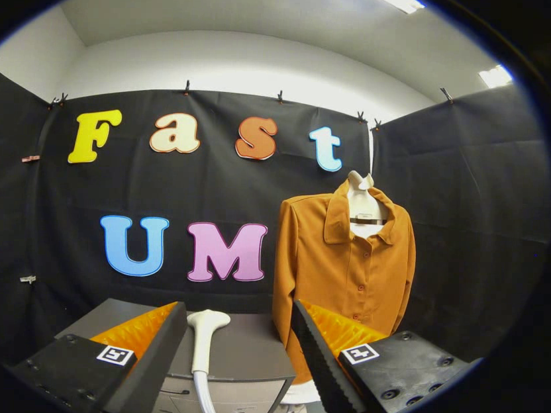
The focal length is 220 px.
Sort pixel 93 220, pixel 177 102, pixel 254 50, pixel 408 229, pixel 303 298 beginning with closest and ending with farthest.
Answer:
pixel 303 298 < pixel 408 229 < pixel 93 220 < pixel 177 102 < pixel 254 50

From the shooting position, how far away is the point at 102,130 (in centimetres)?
73.0

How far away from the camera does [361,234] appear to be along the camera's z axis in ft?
1.645

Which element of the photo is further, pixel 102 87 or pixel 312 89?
pixel 312 89

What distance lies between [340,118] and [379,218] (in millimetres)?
970

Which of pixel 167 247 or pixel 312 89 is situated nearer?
pixel 167 247

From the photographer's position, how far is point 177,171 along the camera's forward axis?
86.6 cm

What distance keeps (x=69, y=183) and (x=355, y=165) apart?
1544 millimetres

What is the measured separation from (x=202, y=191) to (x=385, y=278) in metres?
0.798

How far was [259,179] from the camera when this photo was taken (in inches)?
39.60

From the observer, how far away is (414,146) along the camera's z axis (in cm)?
96.7

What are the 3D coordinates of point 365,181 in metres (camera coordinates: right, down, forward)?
(0.239, -0.075, 0.536)

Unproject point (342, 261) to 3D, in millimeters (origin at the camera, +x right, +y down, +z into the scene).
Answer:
(163, 147, 482)

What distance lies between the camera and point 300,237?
470mm

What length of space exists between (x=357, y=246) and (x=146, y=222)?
811mm

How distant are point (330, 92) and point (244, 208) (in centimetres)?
106.0

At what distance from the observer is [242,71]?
1.026 metres

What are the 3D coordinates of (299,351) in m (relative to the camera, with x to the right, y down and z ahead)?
(0.075, 0.394, 0.409)

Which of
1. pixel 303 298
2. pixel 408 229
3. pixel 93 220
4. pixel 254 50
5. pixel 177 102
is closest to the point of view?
pixel 303 298

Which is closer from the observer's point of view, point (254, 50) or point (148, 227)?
point (148, 227)

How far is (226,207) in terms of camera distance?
942 millimetres

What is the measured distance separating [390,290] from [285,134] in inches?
36.58

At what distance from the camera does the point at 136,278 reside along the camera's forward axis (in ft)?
2.537
